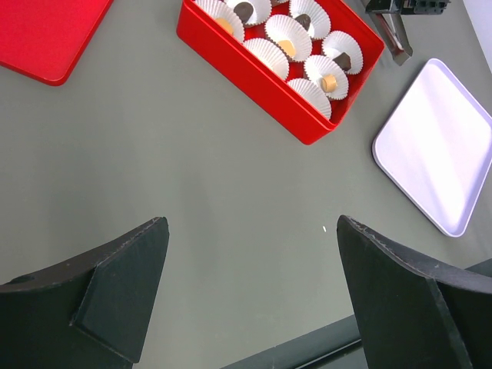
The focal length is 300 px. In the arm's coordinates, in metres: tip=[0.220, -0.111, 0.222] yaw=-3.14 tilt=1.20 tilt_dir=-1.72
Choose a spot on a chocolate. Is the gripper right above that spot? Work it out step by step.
Chocolate: pixel (344, 61)
Going straight down, the gripper lands at: (183, 254)
Offset right in the image ≈ 0.223 m
Offset up in the image ≈ 0.301 m
Image right, in the arm's axes = (cos(yaw), sin(yaw)) = (cos(-3.14), sin(-3.14)) = (-1.000, -0.002)
Image up, in the arm's axes = (-sin(yaw), cos(yaw)) = (0.002, -1.000)
Move = offset right × image right + offset up × image up = 0.223 × (-1.000, -0.002) + 0.301 × (0.002, -1.000) = (-0.222, -0.301) m
Goal = tip + move = (0.220, -0.111) + (-0.222, -0.301) = (-0.002, -0.412) m
Distance to move = √((-0.222)² + (-0.301)²) = 0.374 m
Lined up (within 0.02 m)? 0.374 ≥ 0.02, so no
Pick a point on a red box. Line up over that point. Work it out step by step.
Red box: pixel (198, 30)
Going straight down, the gripper lands at: (183, 254)
Offset right in the image ≈ -0.009 m (measured parallel to the ground, though from here the point appears right of the landing spot)
Offset up in the image ≈ 0.266 m
Image right, in the arm's axes = (cos(yaw), sin(yaw)) = (cos(-3.14), sin(-3.14)) = (-1.000, -0.002)
Image up, in the arm's axes = (-sin(yaw), cos(yaw)) = (0.002, -1.000)
Move = offset right × image right + offset up × image up = -0.009 × (-1.000, -0.002) + 0.266 × (0.002, -1.000) = (0.010, -0.266) m
Goal = tip + move = (0.220, -0.111) + (0.010, -0.266) = (0.230, -0.377) m
Distance to move = √(0.010² + (-0.266)²) = 0.266 m
Lined up before the move (within 0.02 m)? 0.266 ≥ 0.02, so no
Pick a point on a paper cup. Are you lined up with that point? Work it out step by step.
Paper cup: pixel (282, 30)
Going straight down, the gripper lands at: (183, 254)
Offset right in the image ≈ 0.118 m
Offset up in the image ≈ 0.328 m
Image right, in the arm's axes = (cos(yaw), sin(yaw)) = (cos(-3.14), sin(-3.14)) = (-1.000, -0.002)
Image up, in the arm's axes = (-sin(yaw), cos(yaw)) = (0.002, -1.000)
Move = offset right × image right + offset up × image up = 0.118 × (-1.000, -0.002) + 0.328 × (0.002, -1.000) = (-0.117, -0.328) m
Goal = tip + move = (0.220, -0.111) + (-0.117, -0.328) = (0.103, -0.439) m
Distance to move = √((-0.117)² + (-0.328)²) = 0.348 m
Lined up (within 0.02 m)? 0.348 ≥ 0.02, so no
